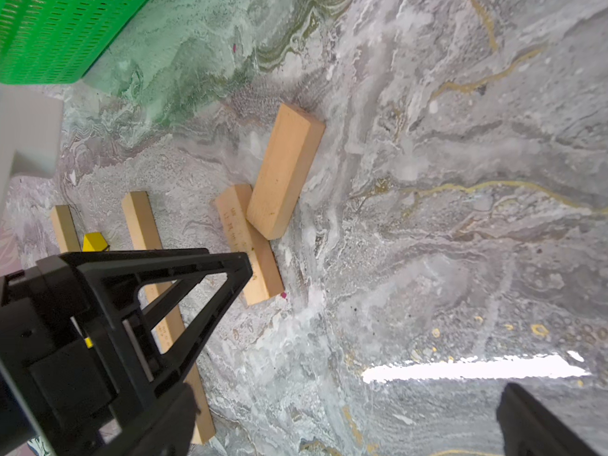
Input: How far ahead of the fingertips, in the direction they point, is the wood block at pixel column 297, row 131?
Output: 11.4 cm
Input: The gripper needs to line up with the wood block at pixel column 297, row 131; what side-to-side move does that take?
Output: left by 2.6 cm
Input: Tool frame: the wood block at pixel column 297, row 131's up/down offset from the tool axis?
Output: up by 5.3 cm
